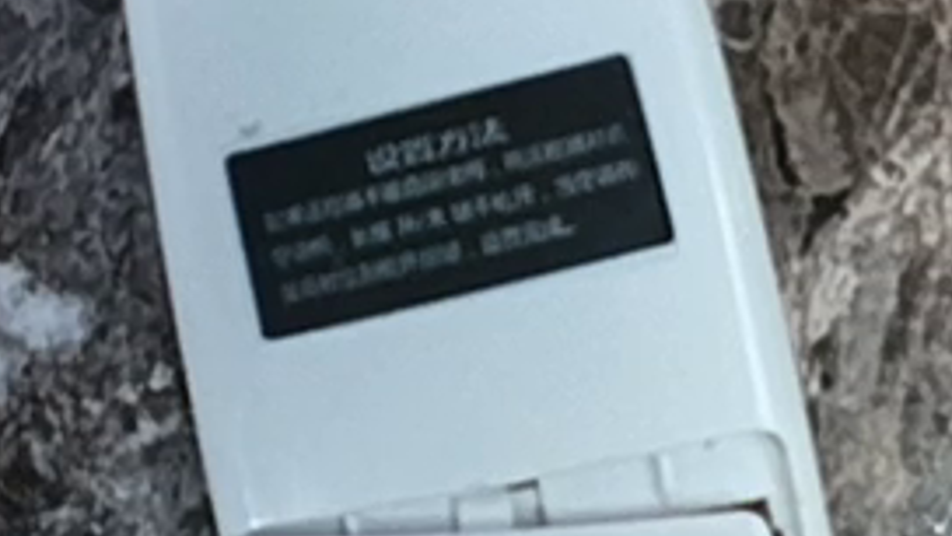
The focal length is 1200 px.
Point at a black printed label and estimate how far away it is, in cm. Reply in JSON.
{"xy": [484, 190], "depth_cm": 10.3}
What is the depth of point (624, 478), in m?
0.099
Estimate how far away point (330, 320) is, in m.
0.103
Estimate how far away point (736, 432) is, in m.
0.098
